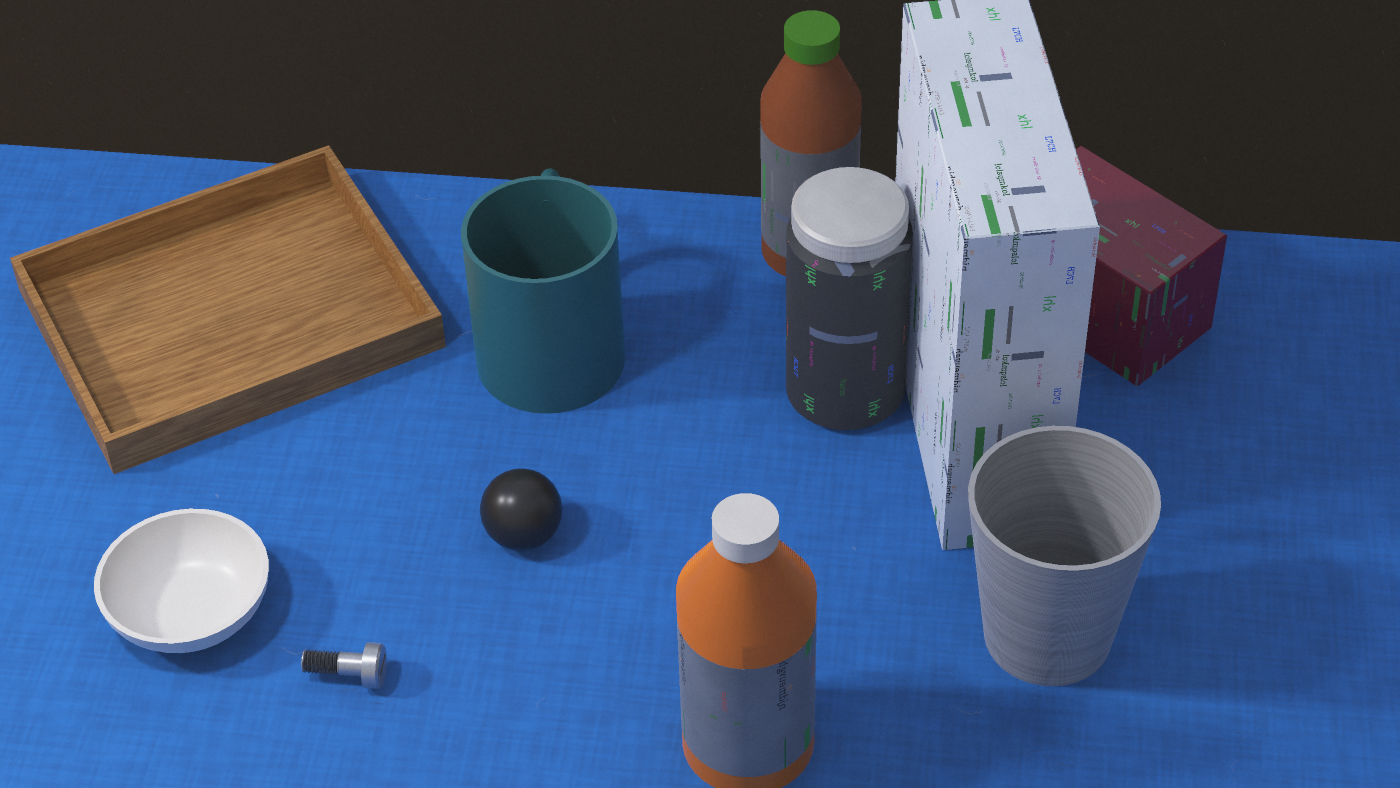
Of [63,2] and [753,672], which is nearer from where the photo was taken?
[753,672]

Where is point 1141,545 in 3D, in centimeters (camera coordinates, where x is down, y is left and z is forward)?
(7.1, -20.7, 124.2)

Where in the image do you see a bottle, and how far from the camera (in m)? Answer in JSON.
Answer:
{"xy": [804, 122], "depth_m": 1.437}

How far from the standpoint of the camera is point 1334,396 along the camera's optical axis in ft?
4.759

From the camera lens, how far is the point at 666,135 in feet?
6.609

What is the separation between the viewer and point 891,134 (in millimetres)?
1985

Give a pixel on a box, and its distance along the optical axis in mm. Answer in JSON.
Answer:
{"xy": [988, 241], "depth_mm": 1221}

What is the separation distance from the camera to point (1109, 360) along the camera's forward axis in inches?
57.62

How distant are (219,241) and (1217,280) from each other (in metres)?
0.573

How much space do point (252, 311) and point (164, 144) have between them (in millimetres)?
620

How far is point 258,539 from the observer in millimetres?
1358

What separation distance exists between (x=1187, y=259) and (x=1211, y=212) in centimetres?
59.6

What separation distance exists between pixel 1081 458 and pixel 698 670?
22.5 centimetres

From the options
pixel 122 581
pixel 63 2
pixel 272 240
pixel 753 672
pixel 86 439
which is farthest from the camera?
pixel 63 2

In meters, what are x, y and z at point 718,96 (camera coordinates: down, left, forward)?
(-0.222, -0.014, 1.980)

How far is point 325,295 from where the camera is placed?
1.517m

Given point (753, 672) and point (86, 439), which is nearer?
point (753, 672)

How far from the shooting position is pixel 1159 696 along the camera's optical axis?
1.314 meters

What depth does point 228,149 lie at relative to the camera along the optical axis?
81.99 inches
